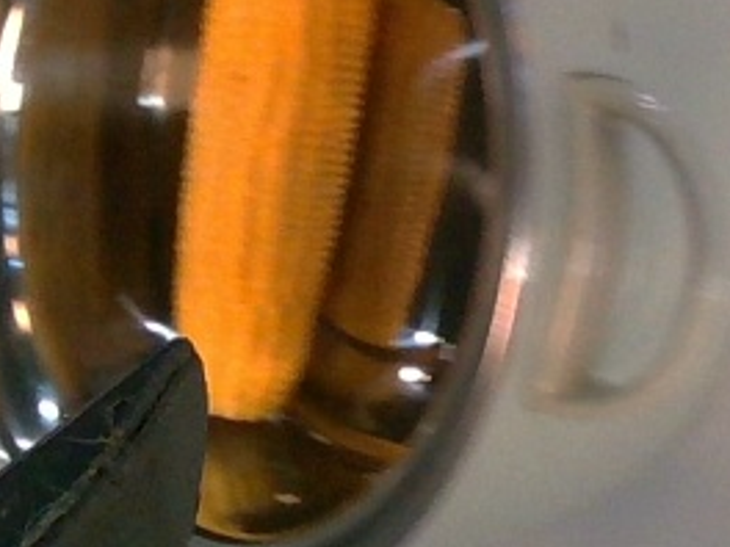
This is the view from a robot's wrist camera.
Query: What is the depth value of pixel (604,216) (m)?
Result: Roughly 0.242 metres.
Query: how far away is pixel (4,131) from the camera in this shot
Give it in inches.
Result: Roughly 14.9 inches.
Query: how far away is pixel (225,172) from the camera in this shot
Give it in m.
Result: Roughly 0.319 metres.
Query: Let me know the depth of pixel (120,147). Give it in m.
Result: Roughly 0.405 metres.
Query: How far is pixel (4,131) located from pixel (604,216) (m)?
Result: Roughly 0.220 metres.
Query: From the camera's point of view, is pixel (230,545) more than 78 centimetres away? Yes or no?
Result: No.
